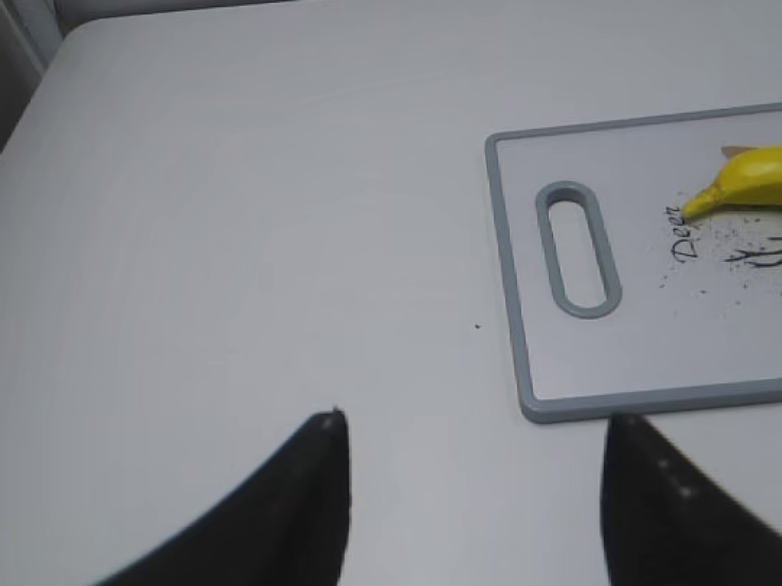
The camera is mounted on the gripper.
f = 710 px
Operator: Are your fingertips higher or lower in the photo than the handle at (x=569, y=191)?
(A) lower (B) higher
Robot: A
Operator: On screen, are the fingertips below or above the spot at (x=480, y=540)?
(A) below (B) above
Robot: B
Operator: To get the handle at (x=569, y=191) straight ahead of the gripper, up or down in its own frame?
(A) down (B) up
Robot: A
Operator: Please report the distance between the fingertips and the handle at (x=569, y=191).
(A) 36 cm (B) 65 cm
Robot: A
